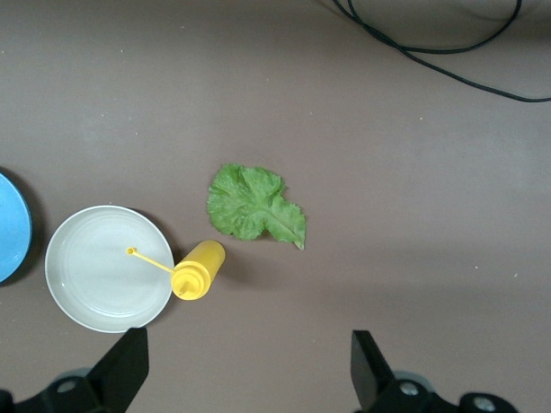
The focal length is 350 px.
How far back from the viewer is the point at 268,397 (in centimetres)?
56.9

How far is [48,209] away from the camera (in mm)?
543

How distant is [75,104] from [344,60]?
41.1 centimetres

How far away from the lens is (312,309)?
55.3 cm

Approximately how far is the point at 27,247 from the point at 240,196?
13.16 inches

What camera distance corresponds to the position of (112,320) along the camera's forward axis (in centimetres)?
54.7

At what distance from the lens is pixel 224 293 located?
55.4cm

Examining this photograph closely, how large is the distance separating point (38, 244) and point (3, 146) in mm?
161

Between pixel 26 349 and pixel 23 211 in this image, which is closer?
pixel 23 211

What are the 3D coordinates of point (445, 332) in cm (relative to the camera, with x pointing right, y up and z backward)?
(27.3, -20.4, -55.3)

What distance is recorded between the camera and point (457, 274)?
1.784 feet

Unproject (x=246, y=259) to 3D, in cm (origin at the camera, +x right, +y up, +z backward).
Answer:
(-4.5, -8.5, -54.8)

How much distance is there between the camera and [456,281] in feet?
1.788

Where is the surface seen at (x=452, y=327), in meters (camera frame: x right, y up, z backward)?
(0.284, -0.194, -0.552)

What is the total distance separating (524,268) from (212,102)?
55.0 centimetres

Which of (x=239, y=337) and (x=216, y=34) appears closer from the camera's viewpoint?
(x=216, y=34)

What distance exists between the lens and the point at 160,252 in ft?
1.764

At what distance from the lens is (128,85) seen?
1.720ft

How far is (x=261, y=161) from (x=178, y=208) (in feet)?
0.488

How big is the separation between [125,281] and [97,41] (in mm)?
368
